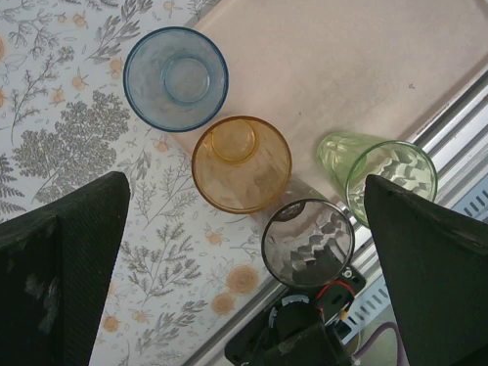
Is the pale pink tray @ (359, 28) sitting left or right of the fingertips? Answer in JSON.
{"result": "right"}
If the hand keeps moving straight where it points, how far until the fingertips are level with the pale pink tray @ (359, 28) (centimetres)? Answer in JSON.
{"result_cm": 30.2}
